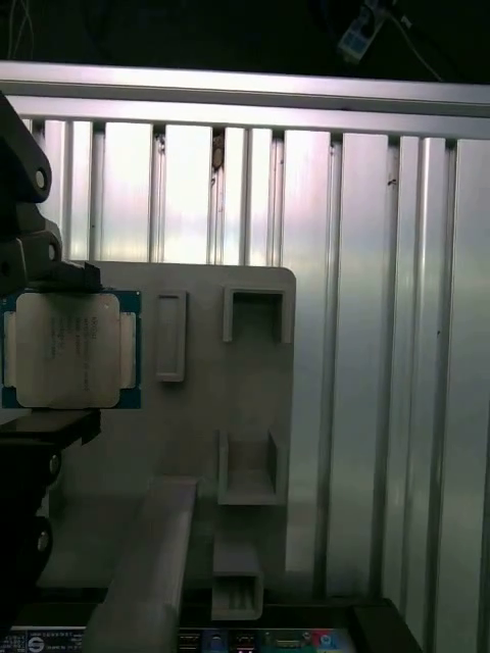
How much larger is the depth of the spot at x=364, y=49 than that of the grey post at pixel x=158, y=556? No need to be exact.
874 millimetres
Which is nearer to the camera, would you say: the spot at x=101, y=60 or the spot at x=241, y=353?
the spot at x=241, y=353
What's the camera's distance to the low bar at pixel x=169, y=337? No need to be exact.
254 millimetres
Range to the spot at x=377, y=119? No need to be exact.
272 millimetres
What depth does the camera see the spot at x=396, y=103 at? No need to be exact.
272 millimetres
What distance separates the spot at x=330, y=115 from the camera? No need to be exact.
270 millimetres
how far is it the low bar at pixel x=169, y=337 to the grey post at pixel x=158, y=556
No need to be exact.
122 millimetres
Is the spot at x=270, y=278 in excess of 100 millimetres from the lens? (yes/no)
yes
